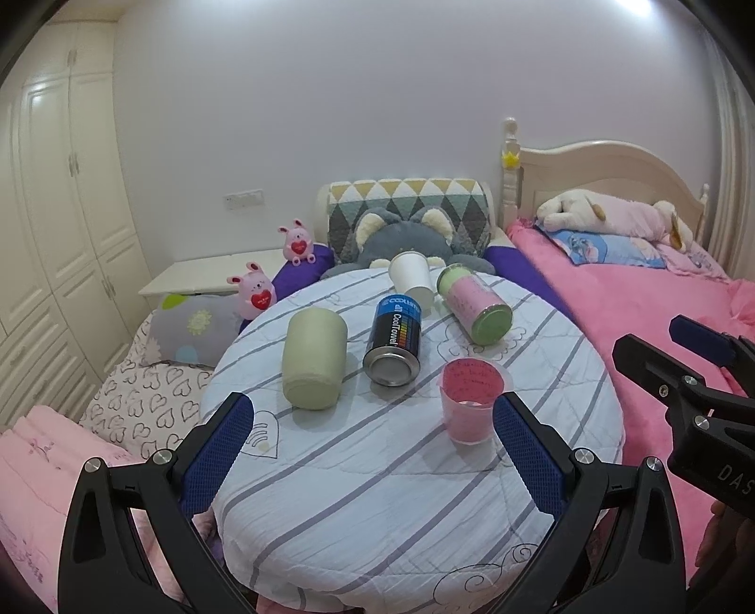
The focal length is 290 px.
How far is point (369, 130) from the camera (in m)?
1.08
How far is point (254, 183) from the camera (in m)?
1.26
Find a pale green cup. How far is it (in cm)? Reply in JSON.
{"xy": [314, 360], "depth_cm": 29.6}
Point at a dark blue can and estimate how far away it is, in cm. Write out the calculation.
Location: (395, 340)
Opposite edges: (368, 340), (419, 341)
Apparent size = sqrt((419 - 368)**2 + (341 - 340)**2) = 51 px
Actual size ~ 5.8 cm
Depth = focal length * actual size / apparent size = 290 * 5.8 / 51 = 33.0 cm
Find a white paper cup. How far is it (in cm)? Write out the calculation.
Location: (412, 280)
Opposite edges: (395, 290), (431, 279)
Apparent size = sqrt((431 - 395)**2 + (290 - 279)**2) = 38 px
Actual size ~ 6.0 cm
Depth = focal length * actual size / apparent size = 290 * 6.0 / 38 = 45.8 cm
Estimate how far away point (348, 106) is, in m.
1.02
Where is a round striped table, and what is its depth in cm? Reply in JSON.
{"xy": [378, 496], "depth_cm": 21.9}
